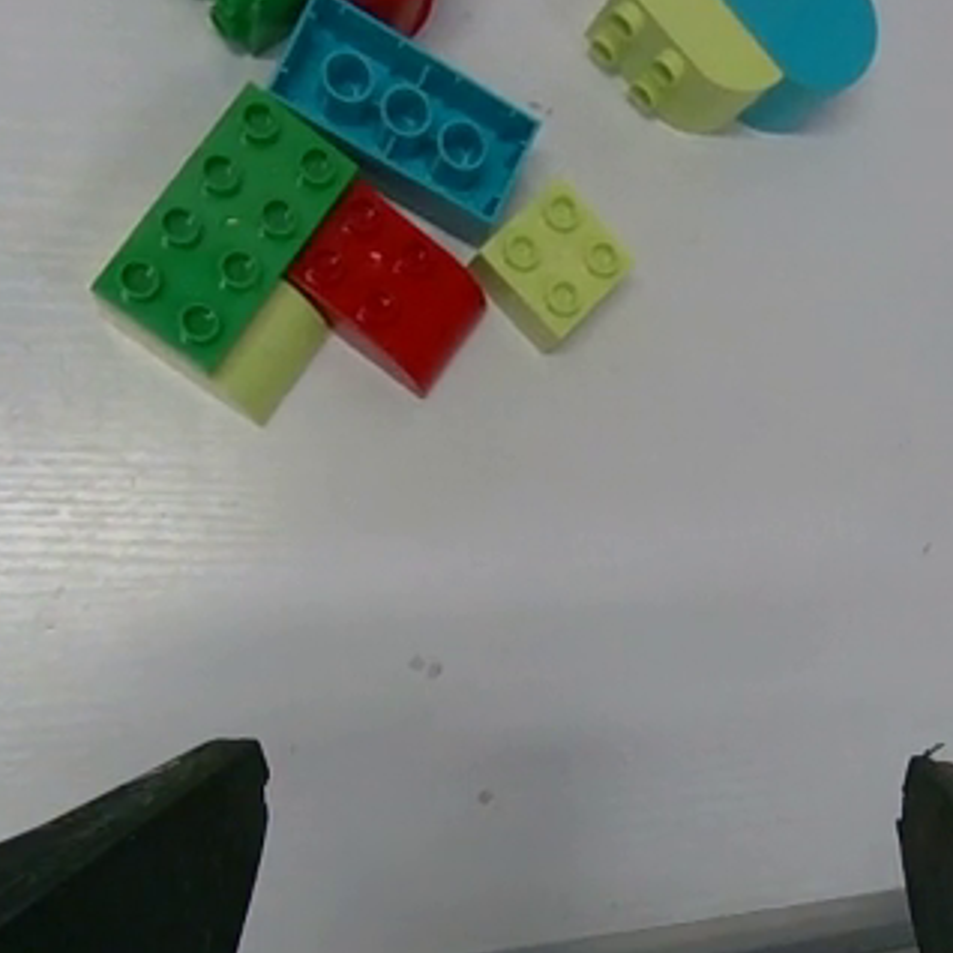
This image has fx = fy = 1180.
1. In the real world, how wide is the little yellow-green brick @ [552, 262]?
Approximately 3.6 cm.
2. Would the dark green brick @ [235, 217] make it through a 2 cm-wide passage? Reply YES or NO.
NO.
3. What is the longest dimension of the dark green brick @ [235, 217]?
Approximately 6.4 cm.
4. In the actual world, the dark green brick @ [235, 217] is how far from the little yellow-green brick @ [552, 262]?
Approximately 8.2 cm.
